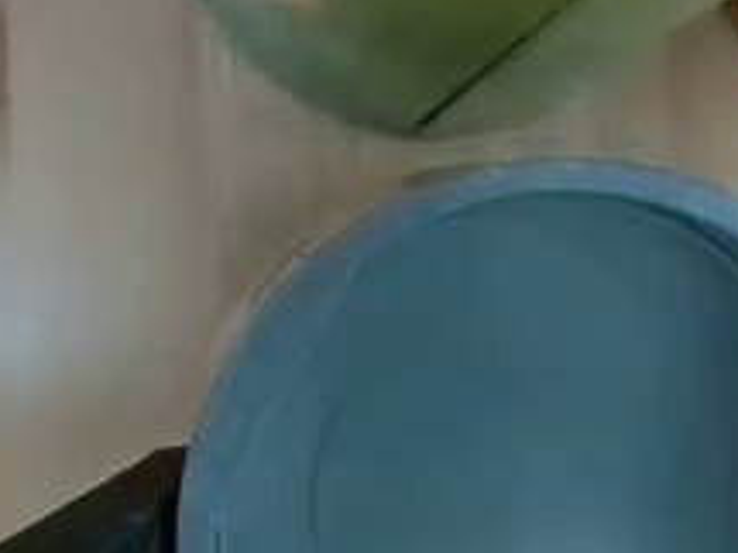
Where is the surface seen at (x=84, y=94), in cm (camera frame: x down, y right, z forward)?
(-3.0, -4.6, 18.9)

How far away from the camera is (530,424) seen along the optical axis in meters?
0.105

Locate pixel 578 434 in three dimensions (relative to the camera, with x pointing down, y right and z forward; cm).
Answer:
(1.5, 2.0, 10.6)

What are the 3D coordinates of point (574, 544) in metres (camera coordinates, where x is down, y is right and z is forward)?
(0.026, 0.020, 0.107)

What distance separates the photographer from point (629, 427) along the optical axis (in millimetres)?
106

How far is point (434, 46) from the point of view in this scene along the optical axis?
4.40 inches

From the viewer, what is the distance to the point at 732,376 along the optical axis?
0.344 ft

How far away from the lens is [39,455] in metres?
0.184

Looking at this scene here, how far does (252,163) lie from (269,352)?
0.054 metres

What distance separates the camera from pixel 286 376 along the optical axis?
10.1 cm

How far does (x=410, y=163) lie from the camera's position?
0.151 metres

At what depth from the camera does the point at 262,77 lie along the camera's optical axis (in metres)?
0.148

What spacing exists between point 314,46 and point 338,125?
0.022 metres

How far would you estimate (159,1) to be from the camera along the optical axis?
0.628 feet

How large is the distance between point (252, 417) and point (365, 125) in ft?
0.192

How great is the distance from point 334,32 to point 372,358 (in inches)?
1.46

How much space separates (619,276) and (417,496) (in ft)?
0.092

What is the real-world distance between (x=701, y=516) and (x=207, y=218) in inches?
2.91
